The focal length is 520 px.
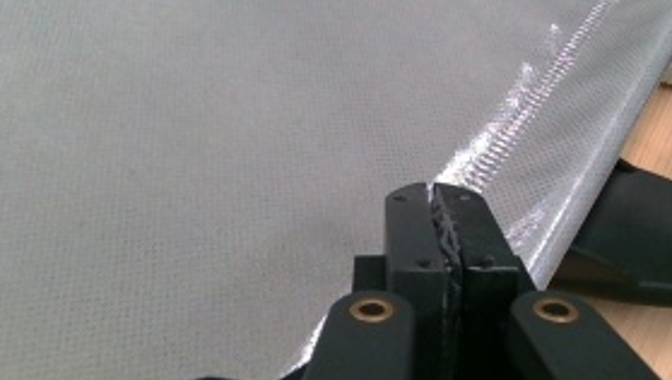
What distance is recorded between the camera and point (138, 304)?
113mm

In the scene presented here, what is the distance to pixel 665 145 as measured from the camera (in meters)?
0.378

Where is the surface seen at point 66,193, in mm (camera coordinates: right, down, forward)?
(-61, 1, 125)

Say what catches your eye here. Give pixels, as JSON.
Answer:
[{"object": "grey mesh top shelf", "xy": [167, 114]}]

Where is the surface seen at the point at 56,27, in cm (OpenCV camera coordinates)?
(-7.5, -4.4, 15.0)

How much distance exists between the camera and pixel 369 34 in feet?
0.541

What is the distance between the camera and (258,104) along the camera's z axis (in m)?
0.148

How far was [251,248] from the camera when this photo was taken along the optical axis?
12.6 centimetres

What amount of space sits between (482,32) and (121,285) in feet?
0.418

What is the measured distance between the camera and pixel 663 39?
5.71 inches

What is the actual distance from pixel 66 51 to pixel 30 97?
17 mm

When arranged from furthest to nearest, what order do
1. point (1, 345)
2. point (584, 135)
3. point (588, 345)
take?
point (584, 135) → point (1, 345) → point (588, 345)

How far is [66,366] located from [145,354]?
0.014 meters

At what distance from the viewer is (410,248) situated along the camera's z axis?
0.087 m

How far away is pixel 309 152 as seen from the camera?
143mm

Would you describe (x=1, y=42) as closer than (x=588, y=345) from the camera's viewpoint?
No

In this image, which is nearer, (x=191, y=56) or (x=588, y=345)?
(x=588, y=345)
